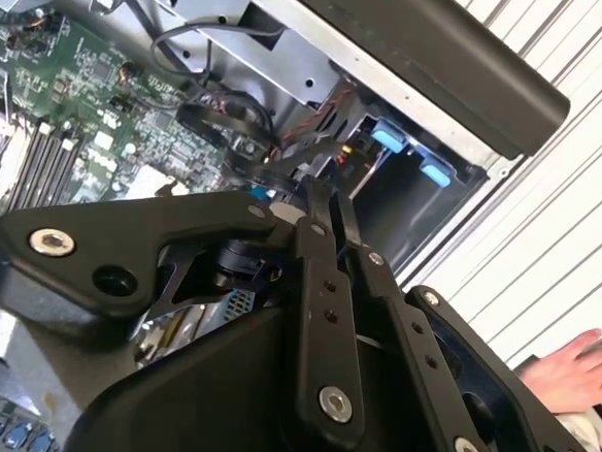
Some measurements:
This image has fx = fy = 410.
Input: So which is further, the spot at pixel column 40, row 167 or the spot at pixel column 239, row 396?
Output: the spot at pixel column 40, row 167
Input: So which is further, the spot at pixel column 36, row 1 or the spot at pixel column 370, row 291?
Output: the spot at pixel column 36, row 1
Input: So which is further, the spot at pixel column 561, row 401 or the spot at pixel column 294, row 225?
Output: the spot at pixel column 561, row 401
